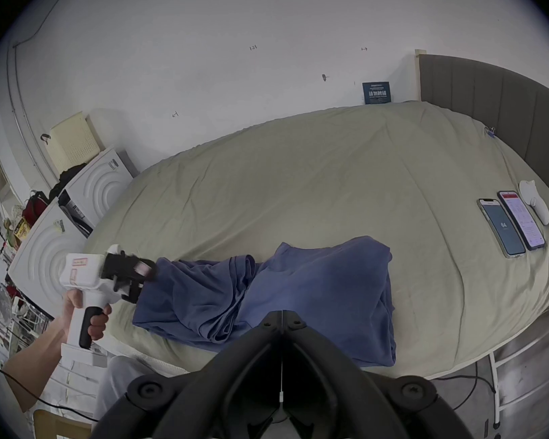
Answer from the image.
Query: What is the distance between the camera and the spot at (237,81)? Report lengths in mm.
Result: Maybe 948 millimeters.
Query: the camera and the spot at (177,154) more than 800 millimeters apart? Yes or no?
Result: Yes
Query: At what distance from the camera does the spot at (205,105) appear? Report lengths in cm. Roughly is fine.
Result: 105 centimeters.
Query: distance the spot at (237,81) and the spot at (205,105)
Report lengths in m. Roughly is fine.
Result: That's roughly 0.26 meters.
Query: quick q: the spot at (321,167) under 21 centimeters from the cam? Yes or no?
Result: No
